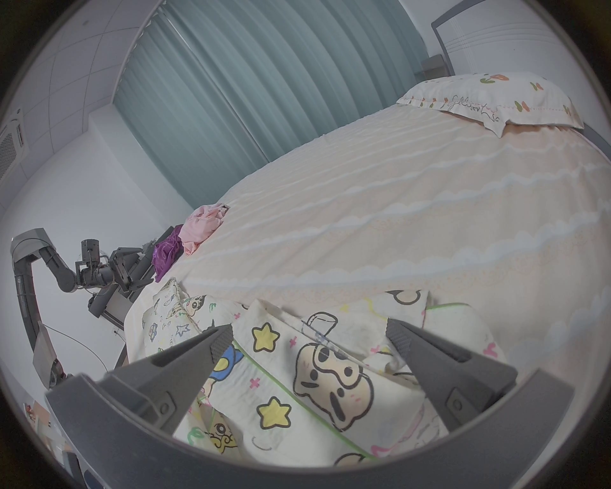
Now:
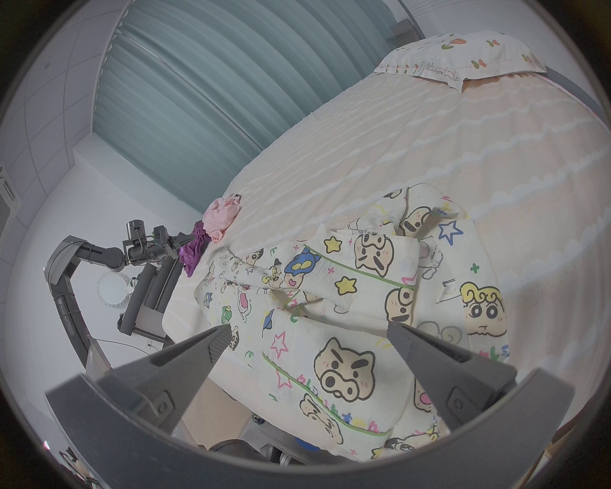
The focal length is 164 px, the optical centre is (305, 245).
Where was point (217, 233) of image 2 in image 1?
[191, 245]
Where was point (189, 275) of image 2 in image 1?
[156, 282]
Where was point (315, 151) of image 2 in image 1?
[310, 177]
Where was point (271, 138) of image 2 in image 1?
[279, 152]
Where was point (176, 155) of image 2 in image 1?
[183, 148]
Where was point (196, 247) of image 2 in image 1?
[170, 252]
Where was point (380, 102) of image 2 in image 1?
[398, 133]
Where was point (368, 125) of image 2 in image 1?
[378, 157]
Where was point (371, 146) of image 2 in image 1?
[378, 187]
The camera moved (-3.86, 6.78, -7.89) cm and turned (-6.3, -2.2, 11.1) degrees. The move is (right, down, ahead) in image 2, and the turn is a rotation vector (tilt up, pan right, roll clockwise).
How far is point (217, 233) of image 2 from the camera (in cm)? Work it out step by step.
Match in image 1: (191, 245)
Lens distortion: too large to triangulate
Depth ≈ 63.1 cm
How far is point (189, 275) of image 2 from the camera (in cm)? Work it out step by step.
Match in image 1: (156, 282)
Lens distortion: too large to triangulate
Depth ≈ 70.1 cm
